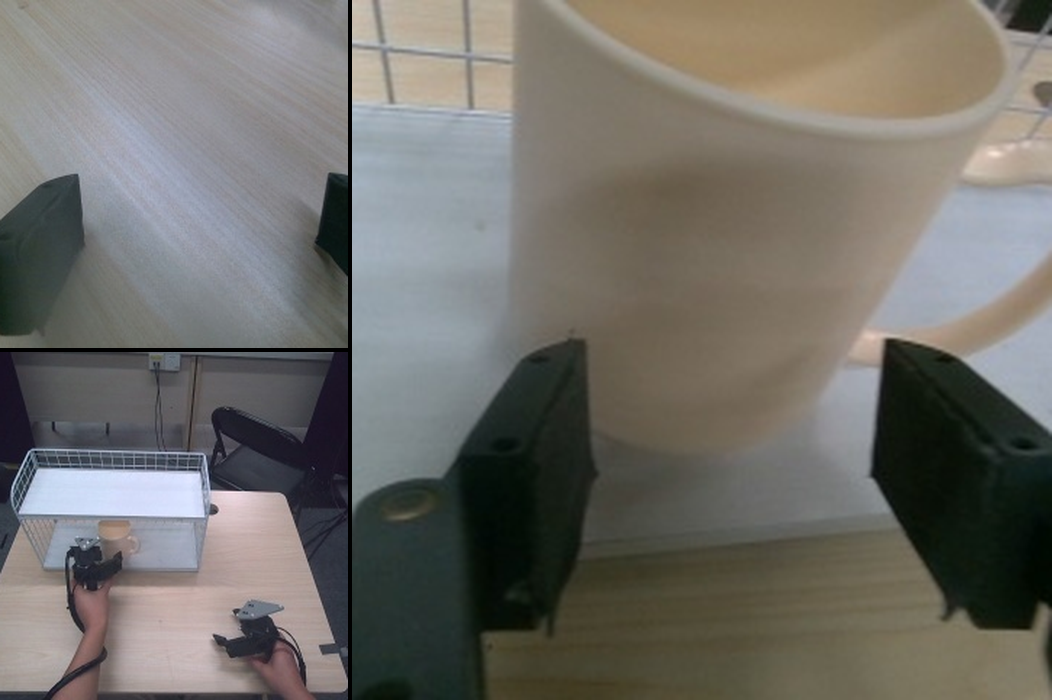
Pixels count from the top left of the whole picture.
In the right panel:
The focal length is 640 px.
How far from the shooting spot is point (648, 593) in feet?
0.474

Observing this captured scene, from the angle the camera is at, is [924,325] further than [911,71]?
Yes

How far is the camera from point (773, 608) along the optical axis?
15.0 centimetres

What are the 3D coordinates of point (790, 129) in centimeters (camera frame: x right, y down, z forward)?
(0.9, -2.3, 6.7)

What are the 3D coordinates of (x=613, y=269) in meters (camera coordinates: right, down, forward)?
(-0.013, -0.011, 0.088)

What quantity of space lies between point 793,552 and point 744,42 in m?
0.122

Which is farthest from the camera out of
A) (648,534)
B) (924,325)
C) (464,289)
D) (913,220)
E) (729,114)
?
(924,325)

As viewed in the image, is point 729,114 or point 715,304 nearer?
point 729,114

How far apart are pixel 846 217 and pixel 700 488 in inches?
3.39

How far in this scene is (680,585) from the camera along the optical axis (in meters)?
0.148

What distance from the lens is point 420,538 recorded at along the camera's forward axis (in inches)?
2.34

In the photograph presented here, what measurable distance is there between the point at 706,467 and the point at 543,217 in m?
0.079

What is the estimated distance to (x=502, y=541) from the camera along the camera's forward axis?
0.071 metres

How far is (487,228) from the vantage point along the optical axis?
18.1 cm

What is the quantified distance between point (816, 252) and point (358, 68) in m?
0.222

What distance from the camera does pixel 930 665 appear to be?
0.150 metres

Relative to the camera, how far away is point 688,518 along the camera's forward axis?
0.143m
